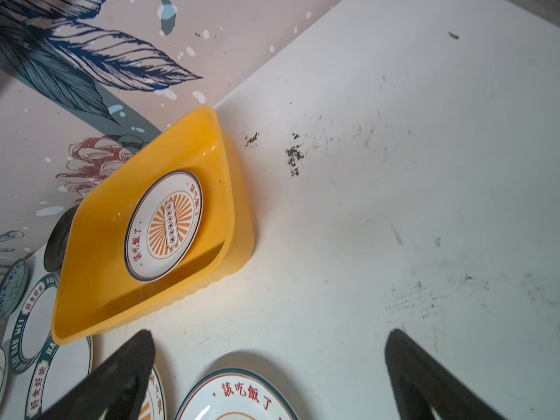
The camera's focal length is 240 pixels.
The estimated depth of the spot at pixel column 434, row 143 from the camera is 25.3 centimeters.
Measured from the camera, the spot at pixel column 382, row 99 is 29.7 centimeters away.
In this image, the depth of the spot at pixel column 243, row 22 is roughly 39.3 centimeters.
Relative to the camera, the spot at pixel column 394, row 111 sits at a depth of 28.5 centimeters.
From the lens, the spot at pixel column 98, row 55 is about 36.7 centimeters away.
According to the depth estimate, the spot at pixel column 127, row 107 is 44.1 centimeters from the camera.
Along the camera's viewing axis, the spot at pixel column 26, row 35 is 32.3 centimeters out.
